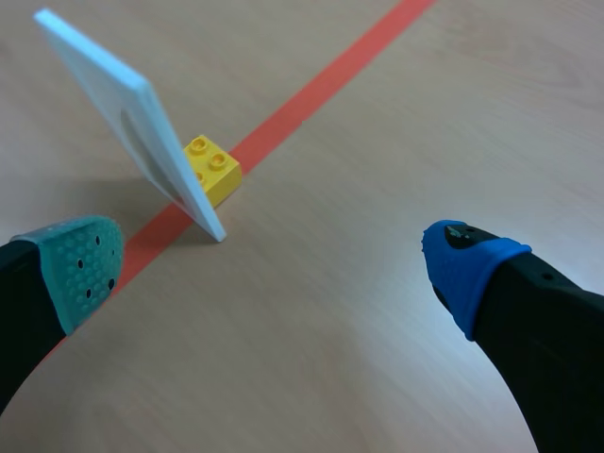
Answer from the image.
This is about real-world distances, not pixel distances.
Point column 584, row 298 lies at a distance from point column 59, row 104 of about 31.4 centimetres.
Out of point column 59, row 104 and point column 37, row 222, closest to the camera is point column 37, row 222.
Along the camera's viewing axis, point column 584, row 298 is 6.2 centimetres out.
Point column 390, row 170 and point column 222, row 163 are 10.1 centimetres apart.
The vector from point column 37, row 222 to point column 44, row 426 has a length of 11.6 centimetres.
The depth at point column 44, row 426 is 18.1 centimetres.
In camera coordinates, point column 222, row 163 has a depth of 20.7 centimetres.
